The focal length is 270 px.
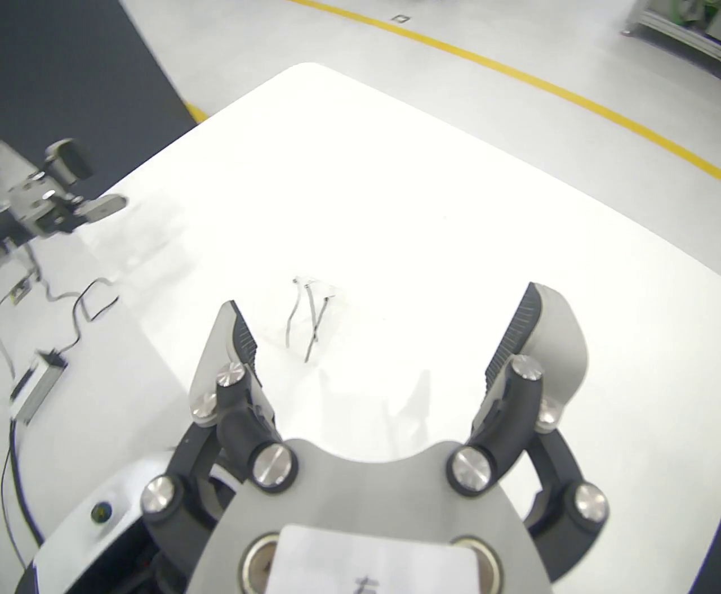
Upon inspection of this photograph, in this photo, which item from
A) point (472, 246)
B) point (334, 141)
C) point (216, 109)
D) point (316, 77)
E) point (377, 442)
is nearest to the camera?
point (377, 442)

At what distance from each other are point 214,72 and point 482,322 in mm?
2621

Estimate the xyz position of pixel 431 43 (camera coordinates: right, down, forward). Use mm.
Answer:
(407, -1731, 1864)

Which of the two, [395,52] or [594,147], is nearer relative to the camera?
[594,147]

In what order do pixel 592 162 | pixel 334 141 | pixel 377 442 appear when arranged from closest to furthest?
pixel 377 442
pixel 334 141
pixel 592 162

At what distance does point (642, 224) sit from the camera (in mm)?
1191

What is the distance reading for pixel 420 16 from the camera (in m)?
2.03

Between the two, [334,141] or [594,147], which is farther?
[594,147]

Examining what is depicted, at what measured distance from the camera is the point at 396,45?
1.87 m

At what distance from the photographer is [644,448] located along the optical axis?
0.28 meters

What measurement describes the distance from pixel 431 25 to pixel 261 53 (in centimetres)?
131.3

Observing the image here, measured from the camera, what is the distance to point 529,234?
0.40 meters

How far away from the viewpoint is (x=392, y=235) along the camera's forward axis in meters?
0.41

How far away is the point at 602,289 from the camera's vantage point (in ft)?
1.18

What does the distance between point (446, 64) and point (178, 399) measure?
7.422ft

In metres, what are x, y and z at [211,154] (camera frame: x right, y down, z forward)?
(-0.308, -0.246, 0.491)

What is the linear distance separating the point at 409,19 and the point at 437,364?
2762mm

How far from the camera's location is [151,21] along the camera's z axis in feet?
7.72

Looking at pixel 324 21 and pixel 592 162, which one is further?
pixel 324 21

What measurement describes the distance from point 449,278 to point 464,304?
0.04 metres

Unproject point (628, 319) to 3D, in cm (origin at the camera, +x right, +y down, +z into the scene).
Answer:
(33.0, 4.6, 34.3)

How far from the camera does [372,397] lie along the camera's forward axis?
0.32 meters

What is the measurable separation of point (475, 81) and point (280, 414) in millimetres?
2096
